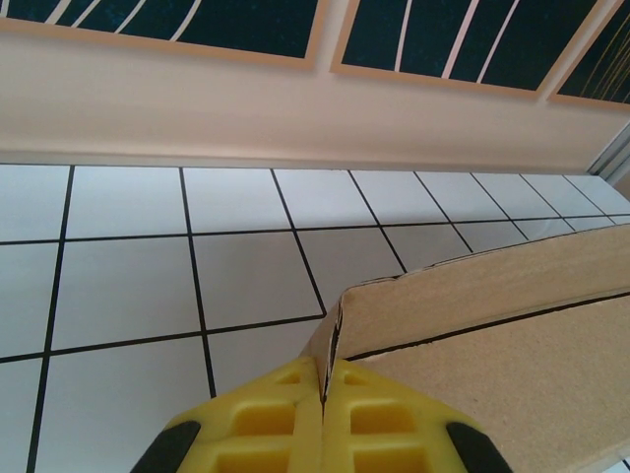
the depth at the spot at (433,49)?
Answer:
Roughly 447 millimeters.
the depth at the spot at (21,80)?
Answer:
Roughly 345 millimeters.
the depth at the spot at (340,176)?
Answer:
Roughly 471 millimeters.
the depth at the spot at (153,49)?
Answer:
Roughly 359 millimeters.
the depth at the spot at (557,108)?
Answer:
Roughly 583 millimeters.
